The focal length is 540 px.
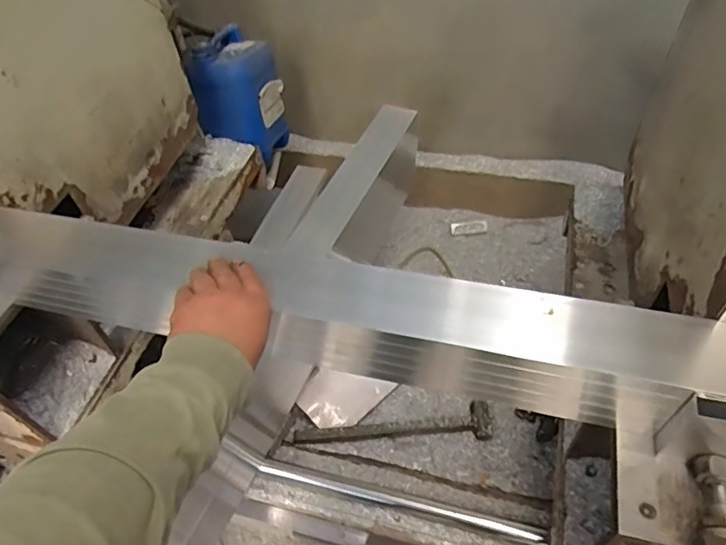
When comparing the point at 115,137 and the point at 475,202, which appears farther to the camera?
the point at 475,202

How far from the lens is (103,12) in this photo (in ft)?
2.932

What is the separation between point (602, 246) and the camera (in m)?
1.034

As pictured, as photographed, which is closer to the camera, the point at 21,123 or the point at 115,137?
the point at 21,123

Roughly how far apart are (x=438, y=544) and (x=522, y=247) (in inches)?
44.81

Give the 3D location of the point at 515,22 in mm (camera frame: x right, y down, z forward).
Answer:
(431, -708, 1530)

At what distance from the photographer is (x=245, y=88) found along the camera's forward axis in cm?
130.4

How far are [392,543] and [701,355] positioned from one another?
1.911ft

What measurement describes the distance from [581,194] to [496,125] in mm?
656

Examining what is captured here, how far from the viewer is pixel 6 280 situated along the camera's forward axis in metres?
0.734

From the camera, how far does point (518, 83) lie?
1.621 m

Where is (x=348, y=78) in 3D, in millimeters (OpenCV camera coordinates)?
(-44, -594, 1657)

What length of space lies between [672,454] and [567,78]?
132.8cm

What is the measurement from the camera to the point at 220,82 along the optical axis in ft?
4.226

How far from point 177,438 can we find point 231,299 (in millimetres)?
168

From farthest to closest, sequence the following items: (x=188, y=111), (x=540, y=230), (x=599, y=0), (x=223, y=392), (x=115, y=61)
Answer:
(x=540, y=230), (x=599, y=0), (x=188, y=111), (x=115, y=61), (x=223, y=392)

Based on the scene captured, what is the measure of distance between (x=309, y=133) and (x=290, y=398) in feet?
3.484

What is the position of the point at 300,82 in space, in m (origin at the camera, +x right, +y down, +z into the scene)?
(-0.191, -0.581, 1.649)

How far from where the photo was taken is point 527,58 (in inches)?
62.19

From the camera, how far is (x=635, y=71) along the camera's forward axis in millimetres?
1506

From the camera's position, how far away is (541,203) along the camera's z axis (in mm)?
1761

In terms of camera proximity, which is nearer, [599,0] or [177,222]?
[177,222]

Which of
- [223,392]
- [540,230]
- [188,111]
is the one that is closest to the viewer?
[223,392]
